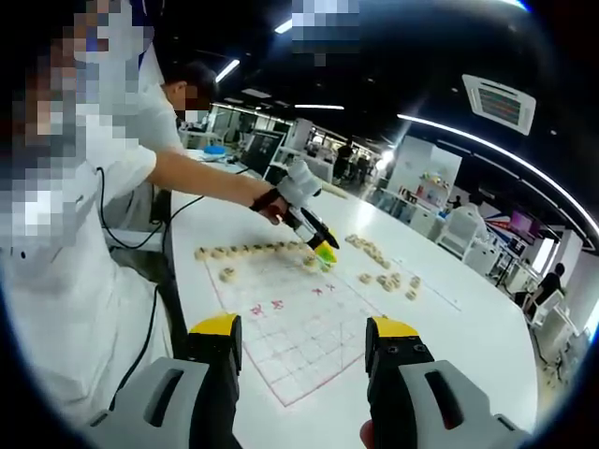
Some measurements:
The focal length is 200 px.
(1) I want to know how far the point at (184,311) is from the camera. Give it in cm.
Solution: ~22 cm
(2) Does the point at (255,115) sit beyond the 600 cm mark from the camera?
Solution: no
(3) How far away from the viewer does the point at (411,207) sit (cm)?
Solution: ~329 cm
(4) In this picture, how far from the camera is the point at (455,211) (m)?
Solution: ~2.02 m
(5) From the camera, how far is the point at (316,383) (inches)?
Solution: ~7 in
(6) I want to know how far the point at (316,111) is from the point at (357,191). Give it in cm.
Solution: ~249 cm
